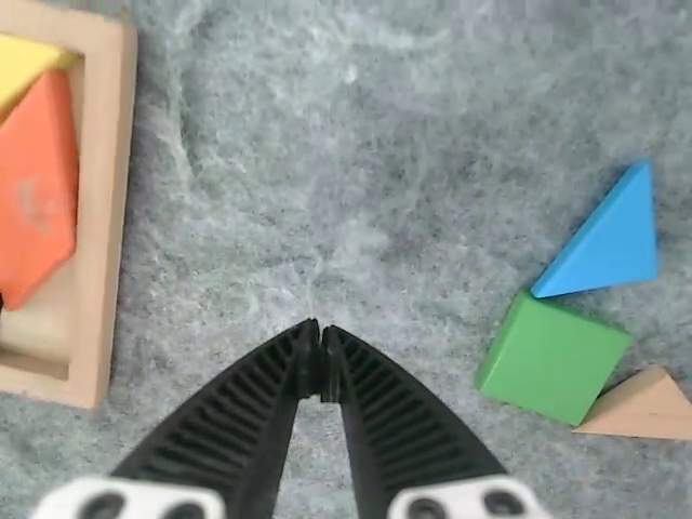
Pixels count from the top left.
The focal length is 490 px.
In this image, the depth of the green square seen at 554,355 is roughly 154 mm.
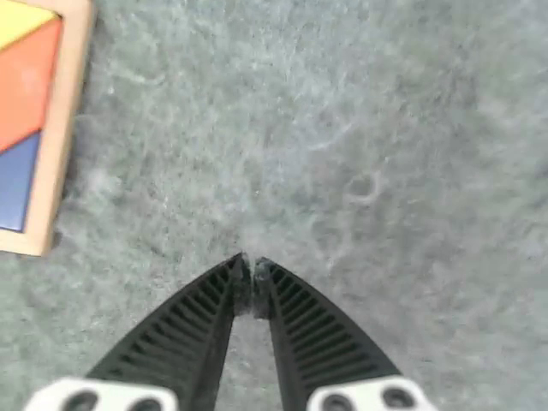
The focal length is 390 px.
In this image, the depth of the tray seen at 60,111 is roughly 179 mm.
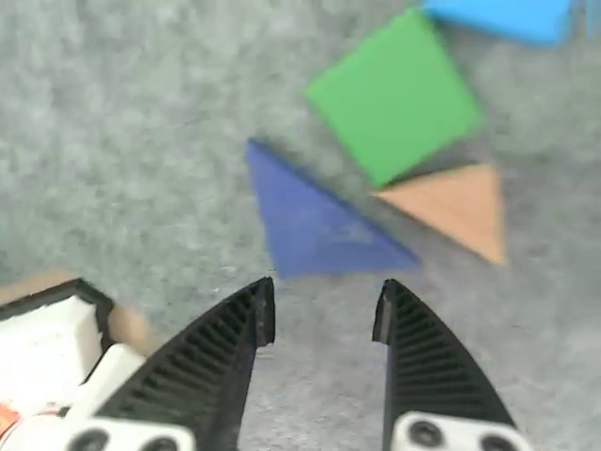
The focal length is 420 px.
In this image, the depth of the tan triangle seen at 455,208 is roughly 133 mm.
